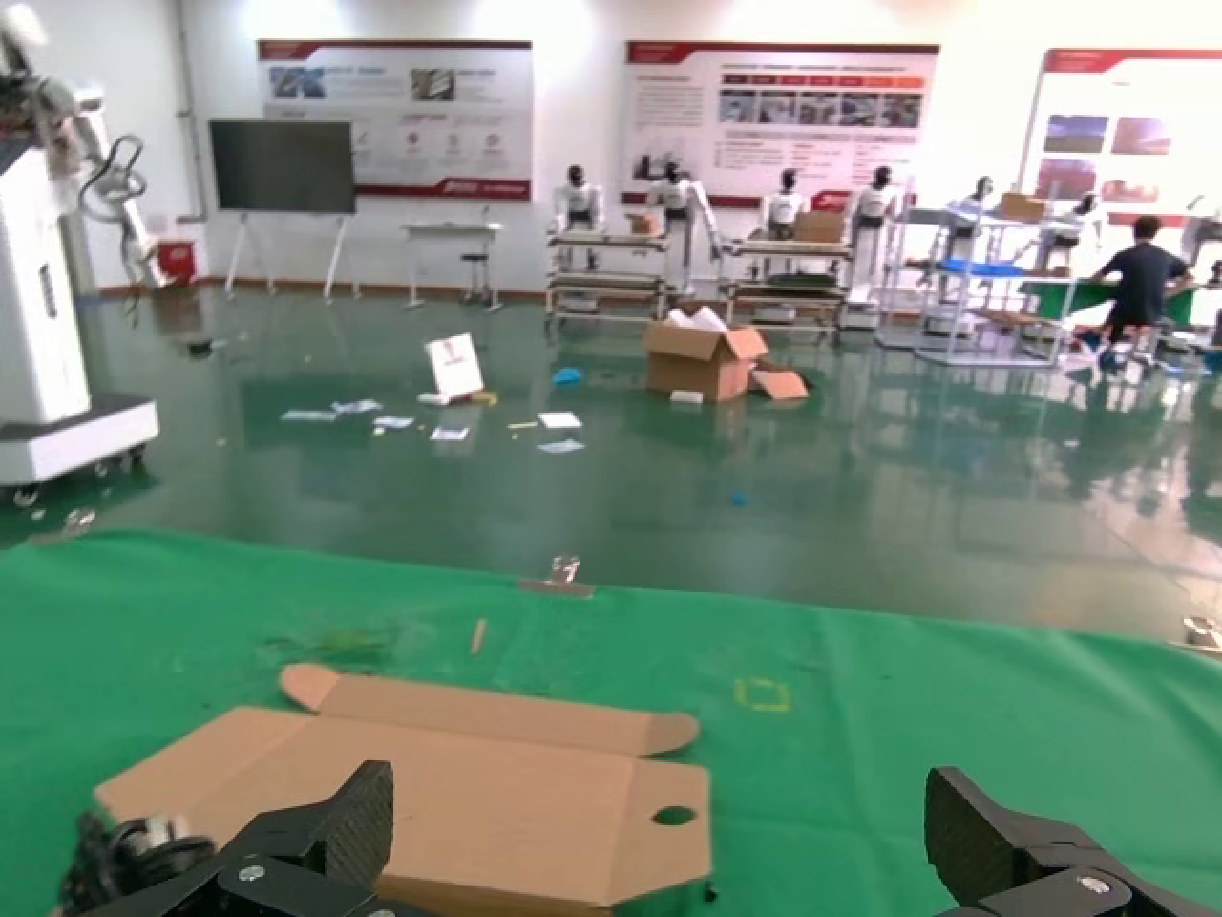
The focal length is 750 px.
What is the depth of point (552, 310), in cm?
642.0
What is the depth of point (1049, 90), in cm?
575.4
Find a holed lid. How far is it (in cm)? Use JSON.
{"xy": [442, 791], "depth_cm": 43.5}
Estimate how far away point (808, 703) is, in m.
0.57
